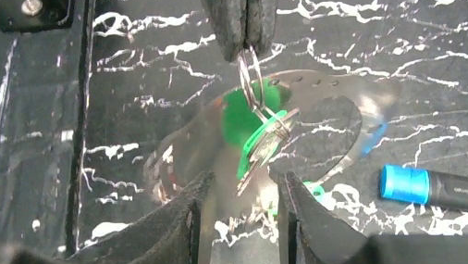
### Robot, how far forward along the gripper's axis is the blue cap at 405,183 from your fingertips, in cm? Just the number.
7.9

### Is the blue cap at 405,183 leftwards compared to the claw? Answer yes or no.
No

